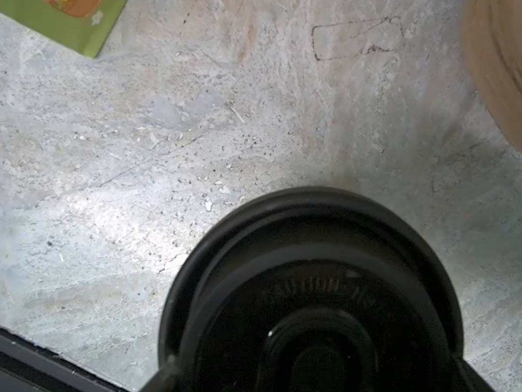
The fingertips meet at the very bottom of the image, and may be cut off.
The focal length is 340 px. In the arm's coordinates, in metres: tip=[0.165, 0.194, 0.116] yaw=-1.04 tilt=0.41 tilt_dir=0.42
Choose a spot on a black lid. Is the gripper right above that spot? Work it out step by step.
Black lid: at (312, 264)
Spot straight below the gripper: (309, 379)
Error right in the image ≈ 0.000 m
Error up in the image ≈ 0.034 m
Image right, in the arm's axes = (cos(yaw), sin(yaw)) = (cos(-1.04), sin(-1.04)) = (0.506, -0.862)
Image up, in the arm's axes = (-sin(yaw), cos(yaw)) = (0.862, 0.506)
Move = error right × image right + error up × image up = 0.000 × (0.506, -0.862) + 0.034 × (0.862, 0.506) = (0.029, 0.017) m
Target = tip + move = (0.165, 0.194) + (0.029, 0.017) = (0.194, 0.211) m
Length of the move = √(0.029² + 0.017²) = 0.034 m
Lined up (within 0.02 m)? 0.034 ≥ 0.02, so no
